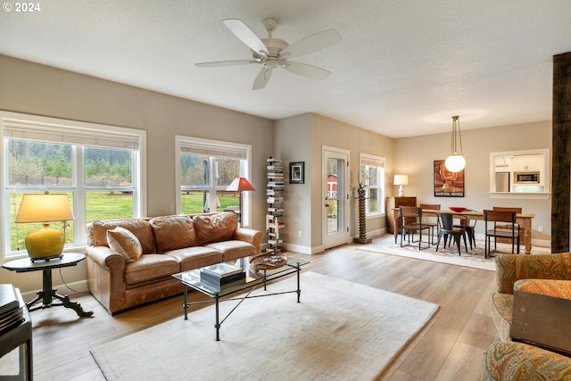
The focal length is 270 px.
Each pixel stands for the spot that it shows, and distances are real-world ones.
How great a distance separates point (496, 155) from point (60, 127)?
812 centimetres

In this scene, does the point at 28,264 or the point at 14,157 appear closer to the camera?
the point at 28,264

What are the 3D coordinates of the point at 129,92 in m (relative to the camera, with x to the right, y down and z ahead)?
(-2.12, -1.34, 3.73)

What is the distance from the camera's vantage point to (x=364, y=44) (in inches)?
104

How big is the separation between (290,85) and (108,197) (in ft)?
9.49

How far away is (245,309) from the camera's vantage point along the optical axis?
2.85 m

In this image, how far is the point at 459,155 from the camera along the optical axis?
217 inches

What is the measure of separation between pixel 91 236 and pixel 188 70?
226 cm

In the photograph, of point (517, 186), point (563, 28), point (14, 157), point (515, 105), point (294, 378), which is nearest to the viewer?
point (294, 378)

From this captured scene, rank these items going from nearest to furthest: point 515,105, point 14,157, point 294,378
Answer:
1. point 294,378
2. point 14,157
3. point 515,105

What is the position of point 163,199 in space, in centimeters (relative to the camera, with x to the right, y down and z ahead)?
(-182, 13, 410)

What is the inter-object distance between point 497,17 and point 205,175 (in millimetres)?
4147

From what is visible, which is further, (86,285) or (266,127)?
(266,127)

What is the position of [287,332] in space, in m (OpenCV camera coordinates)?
(0.02, 1.24, 2.39)

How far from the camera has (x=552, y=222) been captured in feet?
9.32

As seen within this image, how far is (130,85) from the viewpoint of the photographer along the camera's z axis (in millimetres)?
3711

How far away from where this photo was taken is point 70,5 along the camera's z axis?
206cm

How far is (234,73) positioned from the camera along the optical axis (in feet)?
10.9

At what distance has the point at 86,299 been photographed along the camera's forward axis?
10.3 ft

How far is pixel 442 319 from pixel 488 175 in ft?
17.1

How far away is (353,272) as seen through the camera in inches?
160

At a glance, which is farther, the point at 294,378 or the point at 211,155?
the point at 211,155

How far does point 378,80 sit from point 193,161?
10.1 ft
